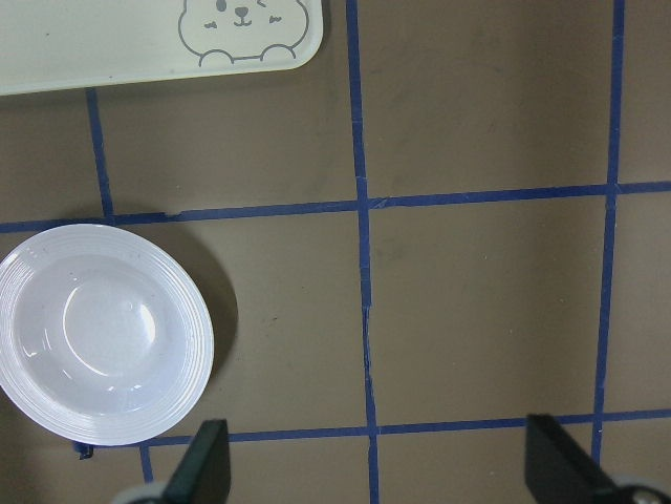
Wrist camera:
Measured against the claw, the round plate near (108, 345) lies left.
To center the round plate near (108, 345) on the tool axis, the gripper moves 24.4 cm to the left and 6.6 cm down.
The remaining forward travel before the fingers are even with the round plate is 32.3 cm.
